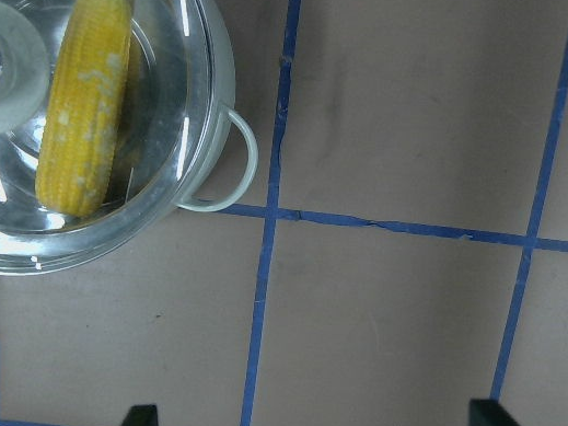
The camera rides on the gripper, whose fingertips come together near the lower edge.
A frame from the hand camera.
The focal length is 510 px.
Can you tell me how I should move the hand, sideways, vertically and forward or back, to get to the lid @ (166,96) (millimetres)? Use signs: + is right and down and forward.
-93, -137, 238
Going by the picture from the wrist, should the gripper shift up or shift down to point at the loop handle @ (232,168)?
up
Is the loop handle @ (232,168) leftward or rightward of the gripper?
left
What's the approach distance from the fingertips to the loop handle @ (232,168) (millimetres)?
292
